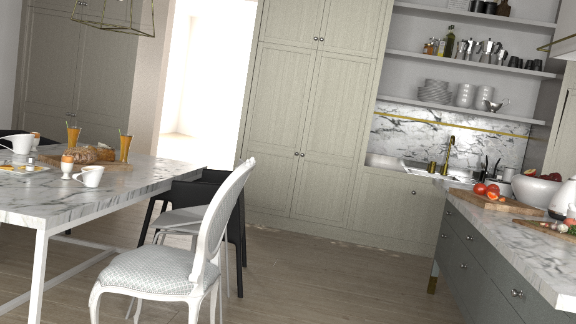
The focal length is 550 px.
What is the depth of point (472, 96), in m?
4.585
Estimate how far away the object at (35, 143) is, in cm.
289.7
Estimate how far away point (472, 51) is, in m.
4.520
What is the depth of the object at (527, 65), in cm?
447.7
